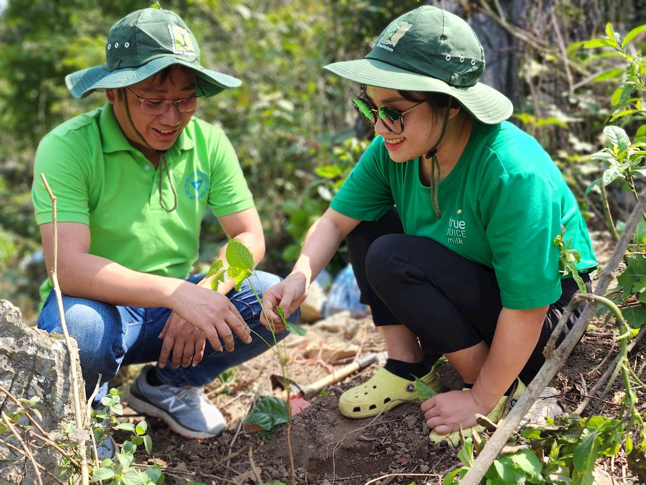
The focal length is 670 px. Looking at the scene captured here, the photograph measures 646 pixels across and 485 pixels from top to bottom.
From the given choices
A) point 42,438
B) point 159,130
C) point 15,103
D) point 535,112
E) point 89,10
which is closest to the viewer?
point 42,438

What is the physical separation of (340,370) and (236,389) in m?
0.44

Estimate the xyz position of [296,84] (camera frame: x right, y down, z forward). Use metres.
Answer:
(-0.21, -1.26, 5.38)

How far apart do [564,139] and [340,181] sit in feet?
3.68

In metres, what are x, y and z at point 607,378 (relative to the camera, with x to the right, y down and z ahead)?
(0.78, 0.37, 1.89)

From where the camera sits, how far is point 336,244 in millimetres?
2104

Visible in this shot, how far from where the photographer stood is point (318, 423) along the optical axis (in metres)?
2.13

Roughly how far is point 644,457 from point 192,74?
5.27 feet

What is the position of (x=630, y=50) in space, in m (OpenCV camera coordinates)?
(1.20, -0.75, 2.71)

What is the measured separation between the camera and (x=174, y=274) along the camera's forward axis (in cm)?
227

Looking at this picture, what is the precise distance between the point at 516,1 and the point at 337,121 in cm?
181

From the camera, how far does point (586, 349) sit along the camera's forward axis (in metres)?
2.10

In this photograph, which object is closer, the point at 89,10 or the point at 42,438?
the point at 42,438

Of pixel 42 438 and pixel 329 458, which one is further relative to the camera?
pixel 329 458

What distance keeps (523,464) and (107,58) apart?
5.45ft

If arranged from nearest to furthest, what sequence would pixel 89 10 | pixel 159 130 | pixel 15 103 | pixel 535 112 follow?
pixel 159 130 → pixel 535 112 → pixel 15 103 → pixel 89 10

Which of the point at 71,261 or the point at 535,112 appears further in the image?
the point at 535,112

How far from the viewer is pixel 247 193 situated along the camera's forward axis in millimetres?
2411

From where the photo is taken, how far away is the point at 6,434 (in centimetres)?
164

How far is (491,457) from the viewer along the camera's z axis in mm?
1416

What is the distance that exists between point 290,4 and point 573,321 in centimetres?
505

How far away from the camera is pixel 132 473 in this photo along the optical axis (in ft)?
5.00

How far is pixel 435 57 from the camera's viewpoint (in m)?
1.65
